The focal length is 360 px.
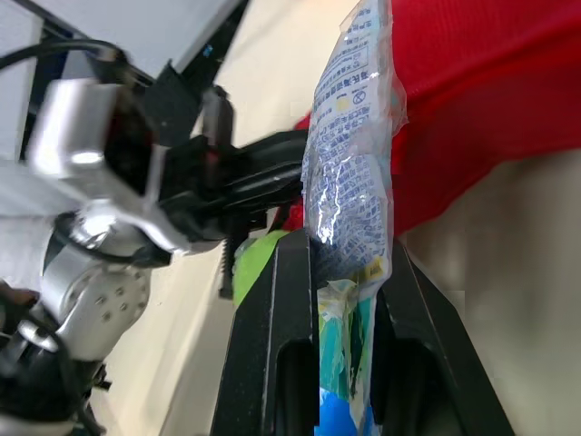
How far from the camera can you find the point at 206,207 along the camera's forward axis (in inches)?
6.91

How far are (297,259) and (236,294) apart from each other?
0.10m

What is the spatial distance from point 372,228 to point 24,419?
10.21 inches

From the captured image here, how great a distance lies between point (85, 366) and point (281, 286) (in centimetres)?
23.3

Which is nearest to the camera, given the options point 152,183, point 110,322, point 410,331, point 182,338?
point 410,331

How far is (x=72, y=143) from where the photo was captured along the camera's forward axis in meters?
0.13

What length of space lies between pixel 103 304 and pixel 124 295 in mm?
14

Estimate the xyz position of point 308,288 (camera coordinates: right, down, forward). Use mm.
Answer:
(3, 13, 65)

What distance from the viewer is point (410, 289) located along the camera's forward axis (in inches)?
2.61

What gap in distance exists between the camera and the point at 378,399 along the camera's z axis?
0.07 meters

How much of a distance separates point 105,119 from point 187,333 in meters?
0.29

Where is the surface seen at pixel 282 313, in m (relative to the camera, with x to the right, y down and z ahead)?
(-0.002, 0.016, 0.062)

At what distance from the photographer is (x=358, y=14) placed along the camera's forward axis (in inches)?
3.77

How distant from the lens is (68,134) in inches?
5.29

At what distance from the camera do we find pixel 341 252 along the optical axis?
7.4 centimetres

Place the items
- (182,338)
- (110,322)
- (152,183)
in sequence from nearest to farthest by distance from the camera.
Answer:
(152,183), (110,322), (182,338)

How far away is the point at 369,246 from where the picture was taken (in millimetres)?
69

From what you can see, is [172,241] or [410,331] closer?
[410,331]

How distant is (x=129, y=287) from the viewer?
24.3 centimetres

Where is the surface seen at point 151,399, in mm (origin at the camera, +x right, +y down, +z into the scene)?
(-150, 192, 376)

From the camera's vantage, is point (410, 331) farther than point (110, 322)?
No

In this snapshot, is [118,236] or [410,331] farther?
[118,236]
